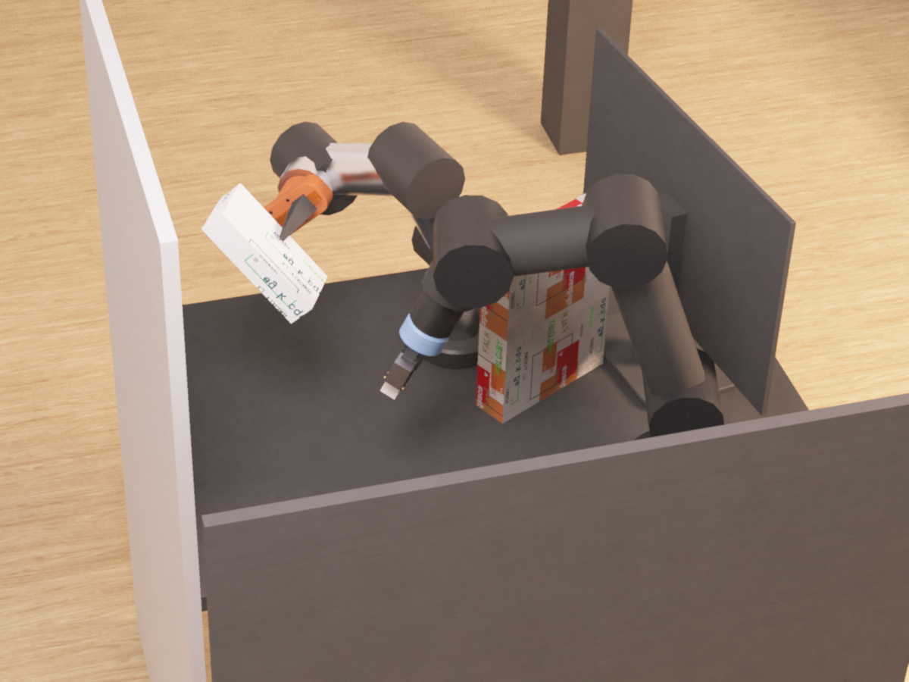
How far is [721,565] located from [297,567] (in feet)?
1.837

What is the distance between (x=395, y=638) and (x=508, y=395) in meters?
0.534

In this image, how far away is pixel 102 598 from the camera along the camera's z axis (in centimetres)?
372.9

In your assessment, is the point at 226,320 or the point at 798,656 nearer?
the point at 798,656

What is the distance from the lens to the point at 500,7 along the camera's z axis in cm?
534.5

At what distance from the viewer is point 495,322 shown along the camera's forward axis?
117.74 inches

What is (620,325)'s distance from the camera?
3254 mm

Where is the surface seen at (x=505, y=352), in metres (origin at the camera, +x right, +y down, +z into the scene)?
(0.071, 0.016, 3.004)

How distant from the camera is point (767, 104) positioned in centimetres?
503.0

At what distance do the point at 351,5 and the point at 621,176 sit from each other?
269.0 centimetres

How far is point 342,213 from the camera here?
464.1cm

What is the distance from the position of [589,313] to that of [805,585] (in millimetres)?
541

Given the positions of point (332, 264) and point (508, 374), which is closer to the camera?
point (508, 374)

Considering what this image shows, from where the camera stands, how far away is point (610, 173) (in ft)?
10.536

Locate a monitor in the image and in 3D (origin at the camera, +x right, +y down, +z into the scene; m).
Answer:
(701,226), at (0.343, -0.158, 2.992)

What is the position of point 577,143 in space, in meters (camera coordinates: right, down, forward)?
(0.275, -0.441, 4.827)

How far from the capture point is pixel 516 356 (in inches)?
119.13

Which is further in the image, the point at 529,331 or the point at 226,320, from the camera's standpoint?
the point at 226,320
